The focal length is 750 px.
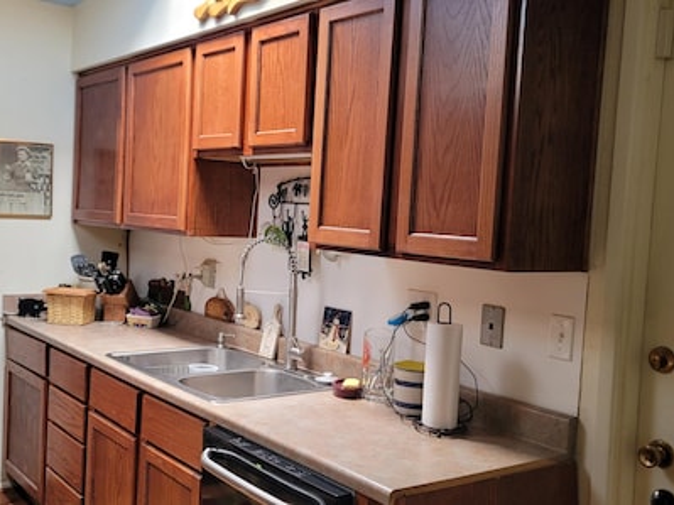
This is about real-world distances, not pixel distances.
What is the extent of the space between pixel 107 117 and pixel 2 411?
1.57 m

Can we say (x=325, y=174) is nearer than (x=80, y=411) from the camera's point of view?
Yes

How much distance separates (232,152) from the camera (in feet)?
8.91

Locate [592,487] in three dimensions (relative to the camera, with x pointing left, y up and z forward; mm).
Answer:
(-619, -573, 1885)

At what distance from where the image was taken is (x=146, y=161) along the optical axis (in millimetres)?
3142

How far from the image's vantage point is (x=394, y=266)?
2446 millimetres

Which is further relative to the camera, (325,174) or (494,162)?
(325,174)

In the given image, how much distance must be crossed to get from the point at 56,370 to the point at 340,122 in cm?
174

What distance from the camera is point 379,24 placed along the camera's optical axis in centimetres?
207

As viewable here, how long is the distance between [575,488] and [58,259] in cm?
280

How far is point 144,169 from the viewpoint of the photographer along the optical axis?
3157 millimetres

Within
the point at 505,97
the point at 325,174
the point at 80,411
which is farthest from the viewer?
the point at 80,411

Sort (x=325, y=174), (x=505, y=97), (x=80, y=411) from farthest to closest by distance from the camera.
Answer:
(x=80, y=411), (x=325, y=174), (x=505, y=97)

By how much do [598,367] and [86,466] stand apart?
198 cm

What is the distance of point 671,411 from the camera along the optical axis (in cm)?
183

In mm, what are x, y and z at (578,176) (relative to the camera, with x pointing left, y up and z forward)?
(-584, 185, 1877)

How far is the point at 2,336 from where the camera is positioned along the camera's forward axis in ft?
11.8

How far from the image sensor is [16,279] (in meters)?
3.62

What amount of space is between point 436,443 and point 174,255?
1984 mm

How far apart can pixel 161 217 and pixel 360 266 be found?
96 cm

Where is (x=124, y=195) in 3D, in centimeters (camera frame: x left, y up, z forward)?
(96, 26, 332)

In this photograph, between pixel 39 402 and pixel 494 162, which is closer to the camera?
pixel 494 162

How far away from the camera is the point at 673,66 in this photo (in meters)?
1.81
